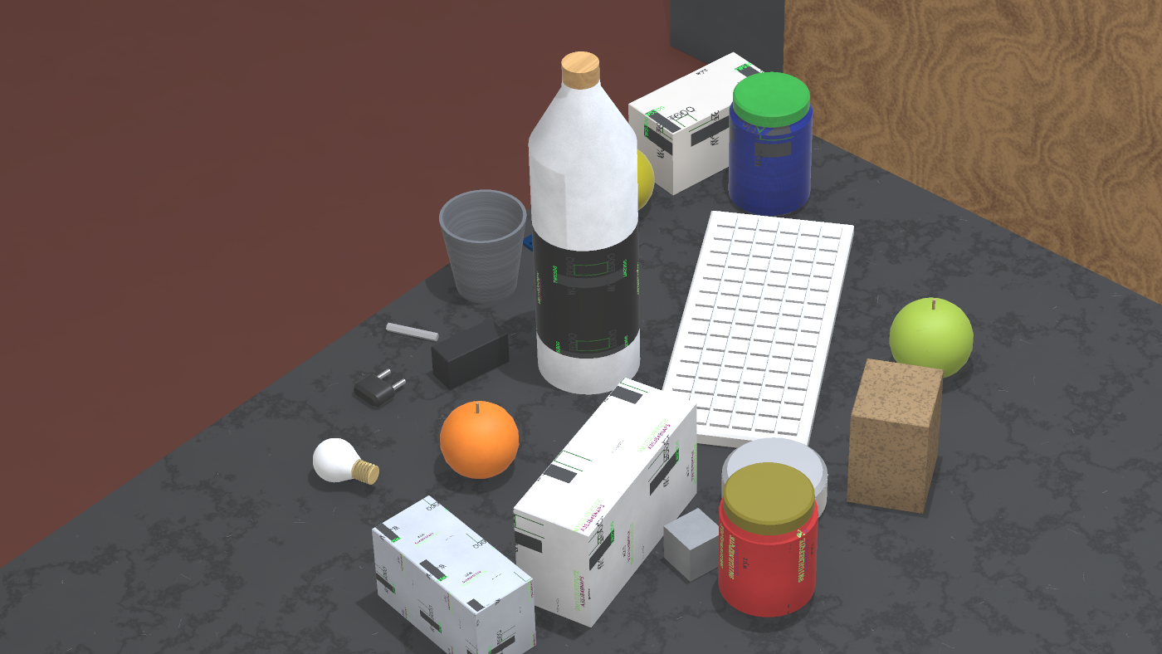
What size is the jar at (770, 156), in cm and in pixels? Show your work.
True size ≈ 13.0 cm
Opposite edges: (770, 72), (770, 216)
Apparent size = 216 - 72 = 144 px
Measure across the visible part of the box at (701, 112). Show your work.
True size ≈ 9.3 cm
Opposite edges: (683, 76), (728, 166)
Apparent size = sqrt((728 - 683)^2 + (166 - 76)^2) = 101 px
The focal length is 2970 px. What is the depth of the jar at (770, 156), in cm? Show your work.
Distance from the camera = focal length * true size / apparent size = 2970 * 13.0 / 144 = 268.1 cm
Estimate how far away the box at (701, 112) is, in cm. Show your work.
Distance from the camera = focal length * true size / apparent size = 2970 * 9.3 / 101 = 273.5 cm
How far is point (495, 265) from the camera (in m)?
2.584
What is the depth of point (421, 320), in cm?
260.3
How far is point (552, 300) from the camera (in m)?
2.470
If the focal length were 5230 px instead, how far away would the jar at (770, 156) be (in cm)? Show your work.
Distance from the camera = focal length * true size / apparent size = 5230 * 13.0 / 144 = 472.2 cm
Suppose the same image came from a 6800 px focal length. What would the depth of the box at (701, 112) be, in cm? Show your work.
Distance from the camera = focal length * true size / apparent size = 6800 * 9.3 / 101 = 626.1 cm
